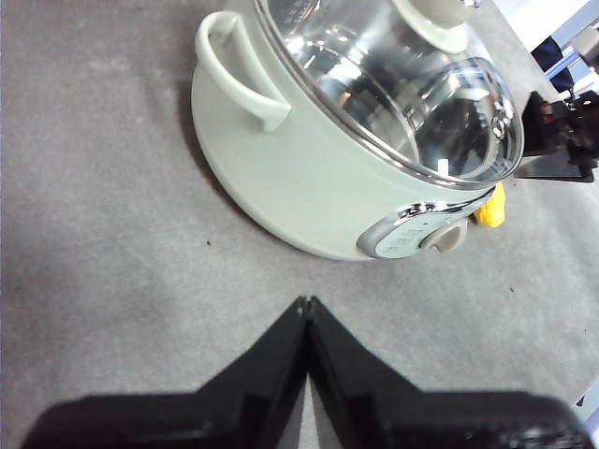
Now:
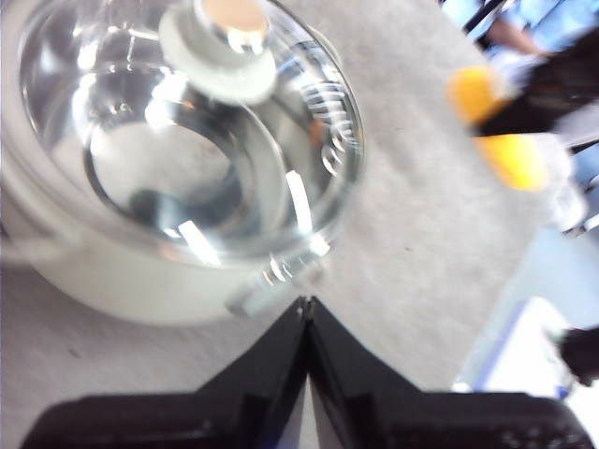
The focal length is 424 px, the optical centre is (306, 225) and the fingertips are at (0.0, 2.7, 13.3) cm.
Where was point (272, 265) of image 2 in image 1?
[422, 199]
